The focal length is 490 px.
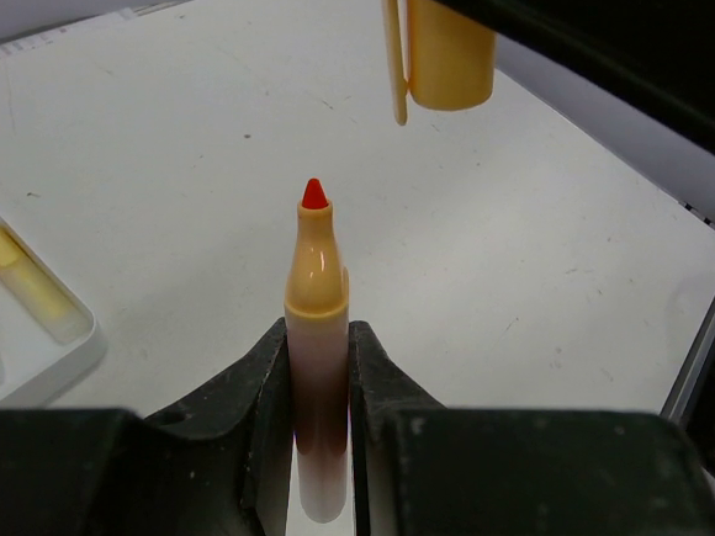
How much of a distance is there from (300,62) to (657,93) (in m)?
0.576

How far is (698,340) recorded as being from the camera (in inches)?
20.42

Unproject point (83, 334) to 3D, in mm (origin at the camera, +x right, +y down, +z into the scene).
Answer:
(-202, 49, 347)

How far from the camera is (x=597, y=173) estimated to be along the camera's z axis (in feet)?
2.057

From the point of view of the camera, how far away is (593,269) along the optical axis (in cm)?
53.3

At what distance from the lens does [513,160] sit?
0.595 meters

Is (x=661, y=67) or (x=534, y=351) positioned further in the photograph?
(x=534, y=351)

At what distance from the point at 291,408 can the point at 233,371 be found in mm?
19

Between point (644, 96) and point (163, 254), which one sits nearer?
point (644, 96)

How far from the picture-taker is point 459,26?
0.075m

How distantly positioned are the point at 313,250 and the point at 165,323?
0.314 metres

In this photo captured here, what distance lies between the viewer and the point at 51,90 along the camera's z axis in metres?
0.466

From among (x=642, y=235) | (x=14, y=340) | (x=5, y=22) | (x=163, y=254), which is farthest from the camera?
(x=642, y=235)

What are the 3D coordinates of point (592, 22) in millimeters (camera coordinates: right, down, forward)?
(32, -34, 67)

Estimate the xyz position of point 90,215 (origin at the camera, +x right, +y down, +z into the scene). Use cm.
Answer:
(-23.0, -4.6, 40.7)

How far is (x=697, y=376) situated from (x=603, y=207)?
215 mm

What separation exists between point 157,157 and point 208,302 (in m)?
0.164

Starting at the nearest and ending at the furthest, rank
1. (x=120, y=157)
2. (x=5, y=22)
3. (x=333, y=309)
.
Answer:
(x=333, y=309), (x=120, y=157), (x=5, y=22)

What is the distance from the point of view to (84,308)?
0.335m

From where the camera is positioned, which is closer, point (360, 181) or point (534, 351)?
point (534, 351)

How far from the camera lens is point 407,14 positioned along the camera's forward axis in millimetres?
77

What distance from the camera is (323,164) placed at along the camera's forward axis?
510mm

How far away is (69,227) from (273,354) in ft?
1.202
